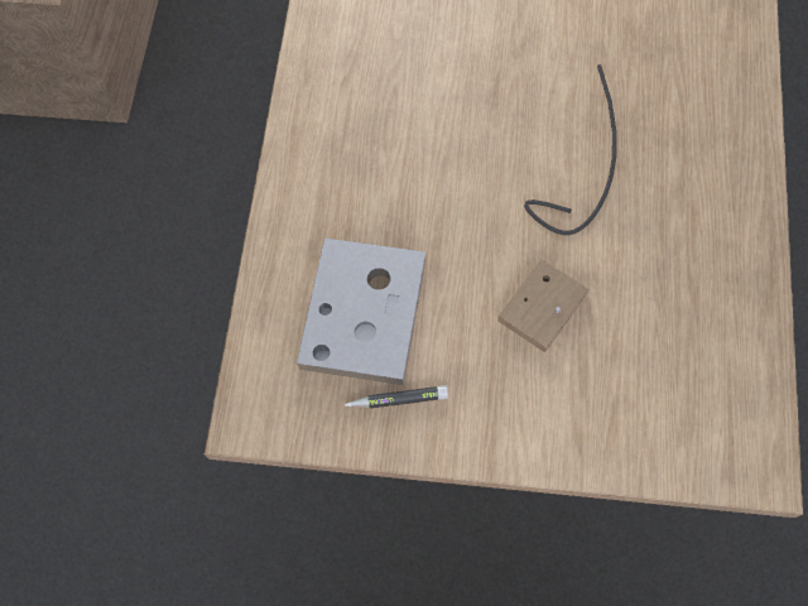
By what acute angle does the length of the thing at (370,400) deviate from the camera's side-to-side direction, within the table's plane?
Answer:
7 degrees
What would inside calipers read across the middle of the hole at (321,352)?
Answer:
2 centimetres
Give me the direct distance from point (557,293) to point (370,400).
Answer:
27 centimetres
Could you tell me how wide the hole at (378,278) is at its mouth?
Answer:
3 centimetres
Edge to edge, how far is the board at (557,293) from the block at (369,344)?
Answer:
10 centimetres
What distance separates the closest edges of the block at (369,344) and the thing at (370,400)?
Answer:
1 centimetre
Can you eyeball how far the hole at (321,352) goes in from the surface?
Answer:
2 centimetres
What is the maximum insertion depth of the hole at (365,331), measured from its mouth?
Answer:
1 centimetre
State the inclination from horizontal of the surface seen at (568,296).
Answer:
0 degrees
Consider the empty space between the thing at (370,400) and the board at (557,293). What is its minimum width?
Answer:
11 centimetres
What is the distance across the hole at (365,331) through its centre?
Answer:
3 centimetres
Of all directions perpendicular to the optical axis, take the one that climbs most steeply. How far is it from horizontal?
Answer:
22 degrees
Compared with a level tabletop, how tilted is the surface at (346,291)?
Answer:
0 degrees
